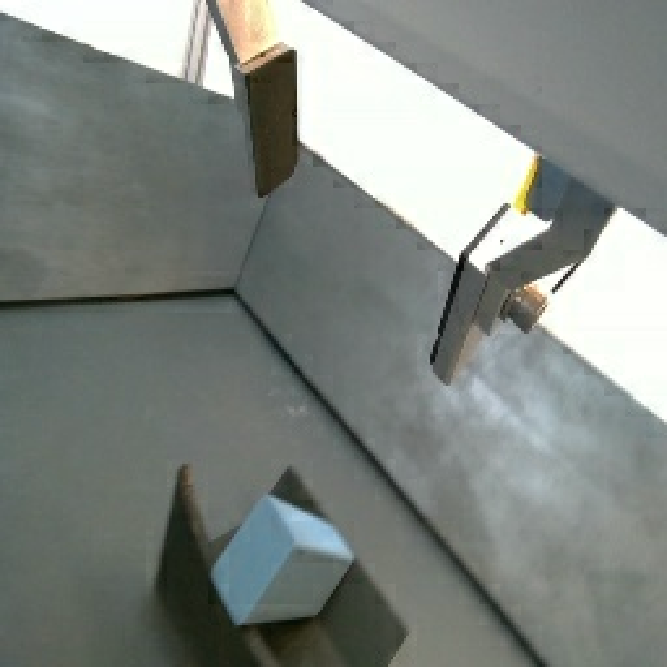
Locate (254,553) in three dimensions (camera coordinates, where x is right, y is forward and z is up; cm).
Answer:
(-3.4, 19.3, -7.8)

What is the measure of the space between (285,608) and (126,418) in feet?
0.63

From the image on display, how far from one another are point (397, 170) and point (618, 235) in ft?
1.01

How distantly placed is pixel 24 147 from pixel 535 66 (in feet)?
1.50

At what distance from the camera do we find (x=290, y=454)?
381 millimetres

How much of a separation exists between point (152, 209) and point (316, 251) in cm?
20.1

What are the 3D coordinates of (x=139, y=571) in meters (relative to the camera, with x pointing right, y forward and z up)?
(-0.117, 0.253, -0.111)

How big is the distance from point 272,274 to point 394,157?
0.854 ft

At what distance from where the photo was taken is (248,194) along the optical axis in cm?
57.3

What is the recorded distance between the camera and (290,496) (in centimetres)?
30.4

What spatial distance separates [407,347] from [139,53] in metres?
0.77

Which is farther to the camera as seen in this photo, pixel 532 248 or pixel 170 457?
pixel 170 457

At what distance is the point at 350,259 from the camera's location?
0.52m

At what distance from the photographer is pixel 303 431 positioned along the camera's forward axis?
413 millimetres

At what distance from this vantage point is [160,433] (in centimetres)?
33.7

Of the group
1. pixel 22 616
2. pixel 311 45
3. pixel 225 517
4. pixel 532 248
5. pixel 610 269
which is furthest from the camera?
pixel 311 45

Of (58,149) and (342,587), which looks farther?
(58,149)

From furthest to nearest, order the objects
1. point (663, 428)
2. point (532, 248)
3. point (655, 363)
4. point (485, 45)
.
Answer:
1. point (655, 363)
2. point (663, 428)
3. point (532, 248)
4. point (485, 45)

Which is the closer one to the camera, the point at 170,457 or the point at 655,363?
the point at 170,457

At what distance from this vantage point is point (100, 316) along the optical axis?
1.341 ft

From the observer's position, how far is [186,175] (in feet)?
1.64

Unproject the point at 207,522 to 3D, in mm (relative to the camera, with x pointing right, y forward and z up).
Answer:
(-86, 296, -102)

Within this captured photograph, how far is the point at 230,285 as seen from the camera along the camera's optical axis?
0.54 m
